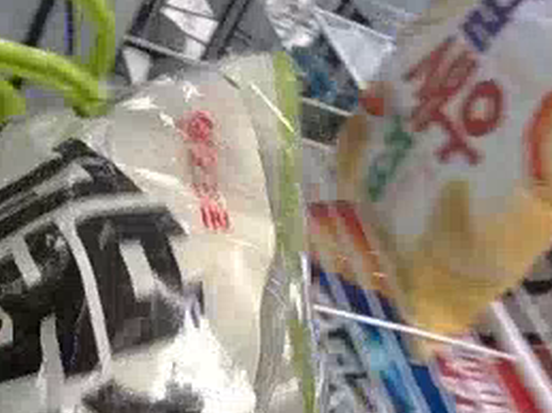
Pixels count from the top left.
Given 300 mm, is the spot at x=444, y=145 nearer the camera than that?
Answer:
No
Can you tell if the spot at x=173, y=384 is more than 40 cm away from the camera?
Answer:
No
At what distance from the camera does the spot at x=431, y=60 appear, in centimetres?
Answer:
~47.9 cm
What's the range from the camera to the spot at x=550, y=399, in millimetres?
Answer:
~475 mm
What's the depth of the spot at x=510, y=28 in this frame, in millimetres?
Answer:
~437 mm
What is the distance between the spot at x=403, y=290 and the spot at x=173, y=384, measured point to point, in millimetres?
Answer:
~313 mm
